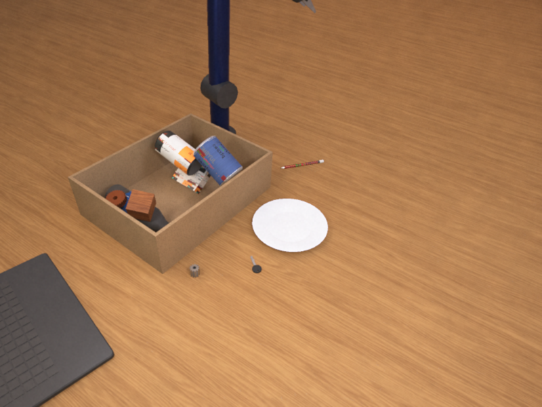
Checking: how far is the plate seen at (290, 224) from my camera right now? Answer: 106cm
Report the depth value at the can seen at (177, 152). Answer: 107cm
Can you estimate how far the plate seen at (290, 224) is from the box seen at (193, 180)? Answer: 29cm
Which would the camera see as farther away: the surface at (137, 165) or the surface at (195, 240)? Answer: The surface at (137, 165)
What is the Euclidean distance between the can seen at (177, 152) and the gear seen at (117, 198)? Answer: 19cm
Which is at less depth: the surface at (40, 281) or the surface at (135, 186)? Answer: The surface at (40, 281)
